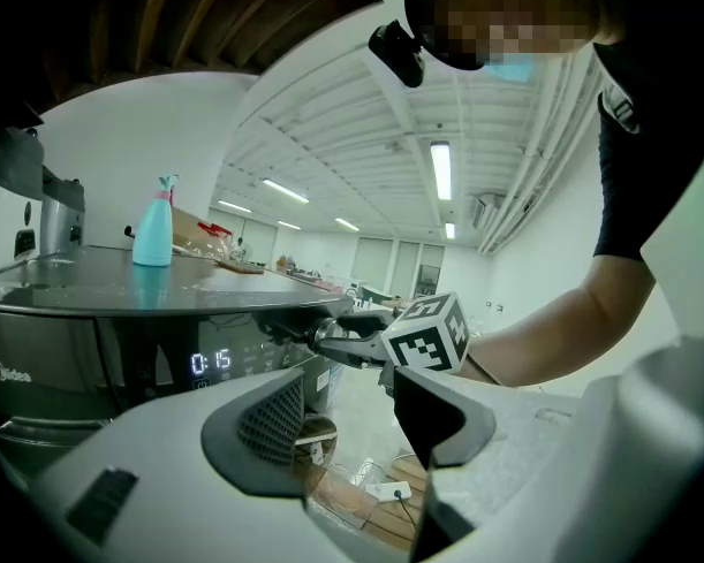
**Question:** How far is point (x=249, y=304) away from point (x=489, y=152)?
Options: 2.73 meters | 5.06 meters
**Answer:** 2.73 meters

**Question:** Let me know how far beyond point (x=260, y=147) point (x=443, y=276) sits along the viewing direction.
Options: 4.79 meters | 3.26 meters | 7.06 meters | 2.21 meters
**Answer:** 2.21 meters

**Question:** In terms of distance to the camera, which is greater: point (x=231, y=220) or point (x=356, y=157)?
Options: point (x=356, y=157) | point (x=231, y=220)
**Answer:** point (x=231, y=220)

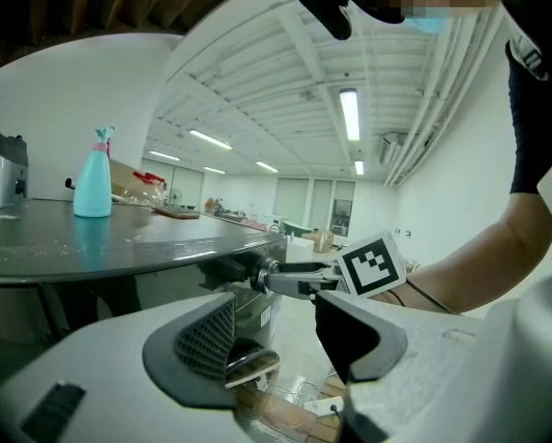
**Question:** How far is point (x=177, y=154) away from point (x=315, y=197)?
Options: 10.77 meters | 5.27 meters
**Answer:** 5.27 meters

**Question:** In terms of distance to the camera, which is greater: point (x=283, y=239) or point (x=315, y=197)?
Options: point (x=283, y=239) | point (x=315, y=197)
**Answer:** point (x=315, y=197)

